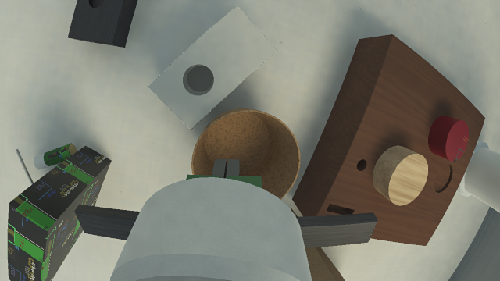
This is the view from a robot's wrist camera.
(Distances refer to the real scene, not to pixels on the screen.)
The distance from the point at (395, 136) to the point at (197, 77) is 175 millimeters.
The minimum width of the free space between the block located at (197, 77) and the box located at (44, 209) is 85 millimeters.
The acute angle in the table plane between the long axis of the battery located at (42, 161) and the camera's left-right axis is 14°.
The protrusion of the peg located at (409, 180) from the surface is 24 millimeters.
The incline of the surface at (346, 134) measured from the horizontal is 90°.
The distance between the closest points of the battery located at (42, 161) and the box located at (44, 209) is 4 millimeters.
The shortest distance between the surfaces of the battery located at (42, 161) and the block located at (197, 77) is 105 millimeters.
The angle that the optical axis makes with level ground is 72°.
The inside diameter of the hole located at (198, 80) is 21 millimeters.
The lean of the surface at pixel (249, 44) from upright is 90°.
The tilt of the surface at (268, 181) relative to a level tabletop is 82°.
